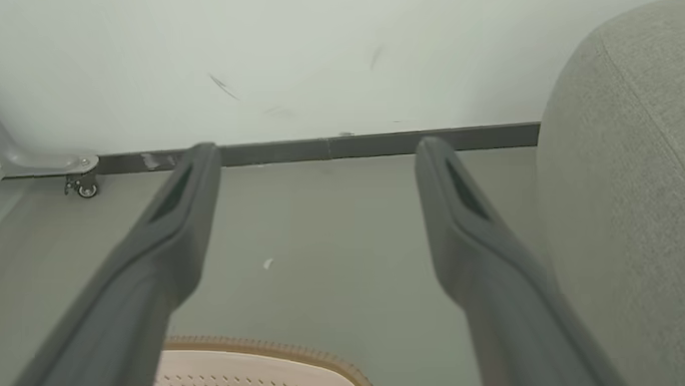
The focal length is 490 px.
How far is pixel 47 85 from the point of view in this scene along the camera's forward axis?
0.826 metres

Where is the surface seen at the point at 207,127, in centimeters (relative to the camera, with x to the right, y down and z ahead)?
(-23.5, -11.4, 85.6)

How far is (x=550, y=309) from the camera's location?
0.072m

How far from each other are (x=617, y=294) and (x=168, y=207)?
12.71 inches

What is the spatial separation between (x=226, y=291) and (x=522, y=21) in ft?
1.785

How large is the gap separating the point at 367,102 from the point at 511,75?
212mm

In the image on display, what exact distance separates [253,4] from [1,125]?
57.1 cm

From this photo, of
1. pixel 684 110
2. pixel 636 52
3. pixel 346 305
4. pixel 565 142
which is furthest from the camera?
pixel 346 305

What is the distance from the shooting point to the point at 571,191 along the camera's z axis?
0.423 metres

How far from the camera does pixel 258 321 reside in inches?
25.93

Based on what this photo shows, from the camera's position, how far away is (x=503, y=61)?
0.716 meters

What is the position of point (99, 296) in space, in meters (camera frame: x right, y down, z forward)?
(-0.035, 0.015, 0.071)

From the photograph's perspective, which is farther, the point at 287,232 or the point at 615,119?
the point at 287,232

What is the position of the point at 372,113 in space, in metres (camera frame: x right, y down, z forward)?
(0.049, -0.128, 0.801)

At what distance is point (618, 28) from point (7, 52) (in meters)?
0.887

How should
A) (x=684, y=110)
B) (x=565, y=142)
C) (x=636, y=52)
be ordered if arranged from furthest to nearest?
(x=565, y=142), (x=636, y=52), (x=684, y=110)

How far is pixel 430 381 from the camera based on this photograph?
0.573 metres

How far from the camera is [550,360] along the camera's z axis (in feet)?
0.216

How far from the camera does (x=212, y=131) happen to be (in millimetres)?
857

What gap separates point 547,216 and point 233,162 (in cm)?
55.5

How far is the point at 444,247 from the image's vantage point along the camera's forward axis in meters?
0.088

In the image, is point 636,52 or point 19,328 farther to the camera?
point 19,328
